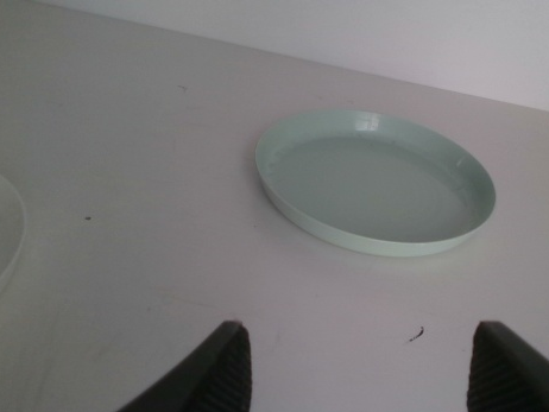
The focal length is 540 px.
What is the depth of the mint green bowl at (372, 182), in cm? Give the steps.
True span ≈ 18.0 cm
Edge pixels: (255, 160), (493, 207)
Span in pixels = √((493 − 255)² + (207 − 160)²) = 243 px
Distance = focal length × true span ÷ span in pixels = 540 × 18.0 ÷ 243 = 40.0 cm
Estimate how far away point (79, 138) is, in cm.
40.7
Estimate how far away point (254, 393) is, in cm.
25.4
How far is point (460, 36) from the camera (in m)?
0.582
